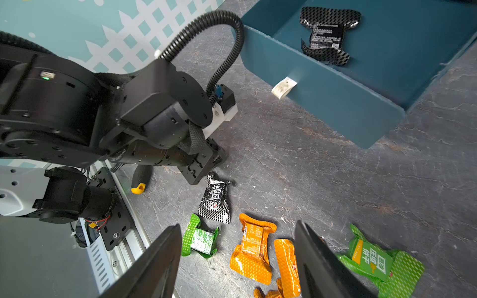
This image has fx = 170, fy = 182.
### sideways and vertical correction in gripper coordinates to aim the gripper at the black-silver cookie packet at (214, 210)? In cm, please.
Left by 4.2 cm, then down by 16.5 cm.

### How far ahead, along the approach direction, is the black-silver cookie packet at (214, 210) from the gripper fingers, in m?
0.175 m.

